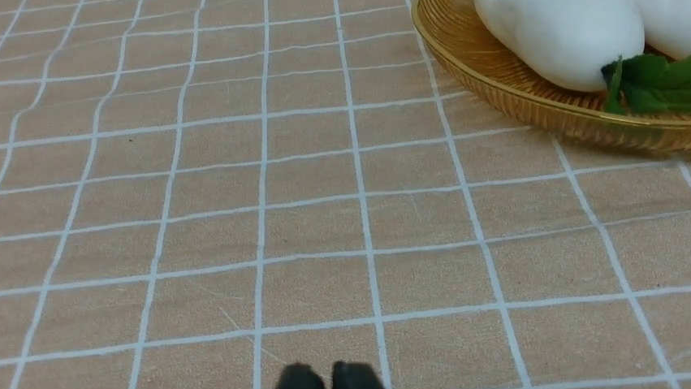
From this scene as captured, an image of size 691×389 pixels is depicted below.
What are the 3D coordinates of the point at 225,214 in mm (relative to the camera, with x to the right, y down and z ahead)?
(-57, 10, 346)

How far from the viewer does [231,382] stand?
27.0 centimetres

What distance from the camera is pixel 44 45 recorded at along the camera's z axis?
505 millimetres

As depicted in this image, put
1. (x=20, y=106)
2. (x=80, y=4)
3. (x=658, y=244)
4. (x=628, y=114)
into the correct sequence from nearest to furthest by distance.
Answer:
1. (x=658, y=244)
2. (x=628, y=114)
3. (x=20, y=106)
4. (x=80, y=4)

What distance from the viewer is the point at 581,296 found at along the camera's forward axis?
28.6 centimetres

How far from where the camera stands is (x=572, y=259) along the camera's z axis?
0.301 meters

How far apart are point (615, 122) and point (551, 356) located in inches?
4.30

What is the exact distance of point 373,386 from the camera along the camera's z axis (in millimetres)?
104

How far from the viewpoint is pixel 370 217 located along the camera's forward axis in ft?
1.098

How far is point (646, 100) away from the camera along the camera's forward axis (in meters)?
0.354

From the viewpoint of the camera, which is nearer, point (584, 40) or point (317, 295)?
point (317, 295)

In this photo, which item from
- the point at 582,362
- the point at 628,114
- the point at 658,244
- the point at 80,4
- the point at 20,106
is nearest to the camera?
the point at 582,362

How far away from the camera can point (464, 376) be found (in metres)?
0.262

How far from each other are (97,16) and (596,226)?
386mm

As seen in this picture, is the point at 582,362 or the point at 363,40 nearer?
the point at 582,362

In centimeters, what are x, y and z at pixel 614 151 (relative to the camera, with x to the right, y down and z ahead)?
(12.6, -2.0, 35.5)

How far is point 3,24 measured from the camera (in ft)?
1.761

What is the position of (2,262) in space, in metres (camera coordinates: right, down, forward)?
(-0.159, 0.032, 0.333)

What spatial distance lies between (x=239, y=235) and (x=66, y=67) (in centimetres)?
21.9

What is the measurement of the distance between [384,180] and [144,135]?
0.468 feet

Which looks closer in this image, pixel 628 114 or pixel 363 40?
pixel 628 114

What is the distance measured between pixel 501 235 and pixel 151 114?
21.7 cm

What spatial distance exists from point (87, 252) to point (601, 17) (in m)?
0.268
